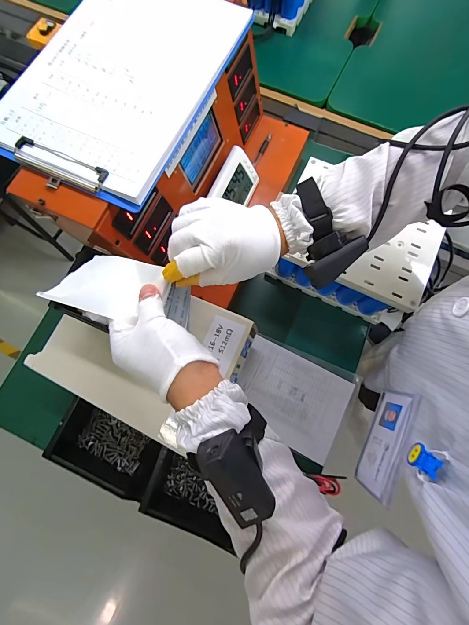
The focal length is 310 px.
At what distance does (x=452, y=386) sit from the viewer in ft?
0.857

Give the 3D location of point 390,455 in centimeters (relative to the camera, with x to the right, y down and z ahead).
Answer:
(14.4, 12.8, 30.4)

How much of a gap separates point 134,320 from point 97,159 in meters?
0.189

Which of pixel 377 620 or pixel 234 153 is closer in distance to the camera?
pixel 377 620

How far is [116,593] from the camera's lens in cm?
179.6

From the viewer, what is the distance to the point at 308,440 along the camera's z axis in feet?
1.914

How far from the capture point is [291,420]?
1.939 ft

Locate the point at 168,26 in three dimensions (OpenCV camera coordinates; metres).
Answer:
(-0.084, -0.371, 0.364)

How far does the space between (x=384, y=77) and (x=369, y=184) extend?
759 millimetres

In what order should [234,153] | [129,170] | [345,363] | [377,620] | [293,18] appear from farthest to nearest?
1. [293,18]
2. [345,363]
3. [234,153]
4. [129,170]
5. [377,620]

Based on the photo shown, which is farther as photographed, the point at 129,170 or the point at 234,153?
the point at 234,153

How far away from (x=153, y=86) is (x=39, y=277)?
1.292m

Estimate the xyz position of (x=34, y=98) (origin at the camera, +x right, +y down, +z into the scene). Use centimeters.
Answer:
(-23.9, -25.8, 35.2)

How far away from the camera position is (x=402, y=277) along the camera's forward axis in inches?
17.96

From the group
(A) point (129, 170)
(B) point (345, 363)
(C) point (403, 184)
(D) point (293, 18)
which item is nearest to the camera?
(C) point (403, 184)

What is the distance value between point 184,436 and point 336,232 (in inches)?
9.50

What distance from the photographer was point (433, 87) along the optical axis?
795mm

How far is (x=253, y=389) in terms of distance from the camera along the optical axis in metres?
0.604

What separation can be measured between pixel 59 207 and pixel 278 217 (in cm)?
24.1

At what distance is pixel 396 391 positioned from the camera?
0.339 meters

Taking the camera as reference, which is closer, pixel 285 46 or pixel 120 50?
pixel 120 50

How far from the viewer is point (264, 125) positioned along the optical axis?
586mm

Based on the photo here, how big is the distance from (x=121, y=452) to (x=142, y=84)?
57.4 cm
